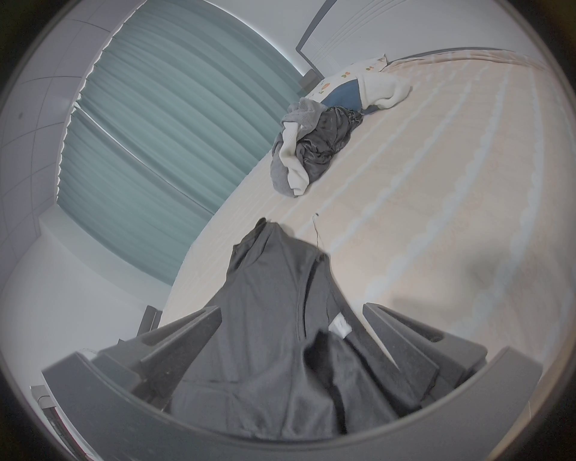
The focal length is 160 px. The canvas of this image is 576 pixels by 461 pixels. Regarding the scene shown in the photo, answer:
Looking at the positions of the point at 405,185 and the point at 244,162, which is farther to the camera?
the point at 244,162

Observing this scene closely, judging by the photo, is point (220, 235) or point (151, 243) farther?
point (151, 243)

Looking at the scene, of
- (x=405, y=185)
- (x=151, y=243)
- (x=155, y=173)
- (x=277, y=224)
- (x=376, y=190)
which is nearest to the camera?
(x=405, y=185)

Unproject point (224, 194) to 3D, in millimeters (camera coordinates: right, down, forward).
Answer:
(-667, -384, 1564)

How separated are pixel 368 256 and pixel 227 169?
1594 millimetres

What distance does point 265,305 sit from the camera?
21.9cm

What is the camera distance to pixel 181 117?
107.1 cm

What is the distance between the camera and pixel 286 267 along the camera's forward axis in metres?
0.228

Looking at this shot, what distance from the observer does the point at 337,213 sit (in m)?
0.223

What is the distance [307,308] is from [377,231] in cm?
11.9

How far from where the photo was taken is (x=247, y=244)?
1.205ft

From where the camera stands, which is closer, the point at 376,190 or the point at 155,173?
the point at 376,190

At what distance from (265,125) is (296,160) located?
134.2 cm

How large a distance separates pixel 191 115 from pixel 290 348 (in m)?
1.760

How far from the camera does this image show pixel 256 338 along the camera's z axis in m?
0.191

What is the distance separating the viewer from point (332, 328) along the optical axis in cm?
13.3

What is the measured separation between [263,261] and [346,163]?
249 millimetres

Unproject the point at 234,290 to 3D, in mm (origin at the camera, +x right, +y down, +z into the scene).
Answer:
(-111, 127, 304)

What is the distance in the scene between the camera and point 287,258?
229mm

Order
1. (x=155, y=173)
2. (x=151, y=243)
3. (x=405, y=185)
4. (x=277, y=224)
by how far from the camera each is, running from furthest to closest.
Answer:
(x=151, y=243) → (x=155, y=173) → (x=277, y=224) → (x=405, y=185)

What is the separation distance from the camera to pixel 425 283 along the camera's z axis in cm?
9.8

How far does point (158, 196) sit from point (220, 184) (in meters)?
0.734

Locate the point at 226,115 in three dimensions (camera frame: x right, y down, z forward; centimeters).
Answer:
(-56.8, -106.2, 118.3)
